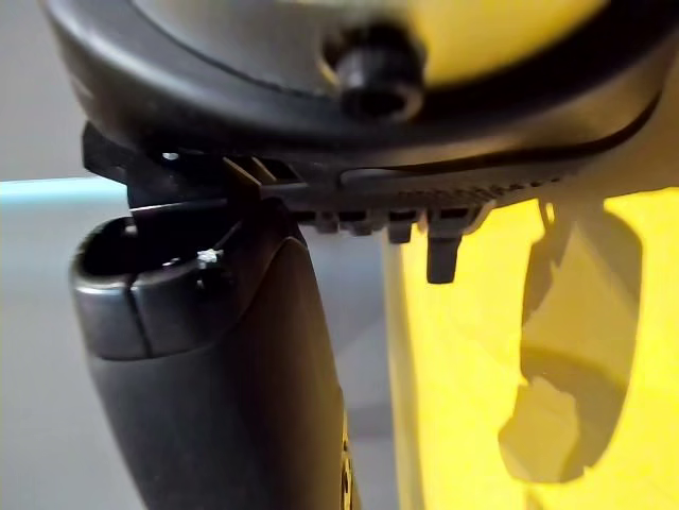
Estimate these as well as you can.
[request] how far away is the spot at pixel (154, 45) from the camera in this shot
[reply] approximately 4.7 centimetres
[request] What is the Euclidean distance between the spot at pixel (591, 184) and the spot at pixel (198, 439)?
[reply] approximately 11.2 centimetres
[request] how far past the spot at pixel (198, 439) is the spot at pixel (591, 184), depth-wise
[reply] approximately 4.2 centimetres
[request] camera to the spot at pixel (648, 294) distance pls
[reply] approximately 8.4 centimetres
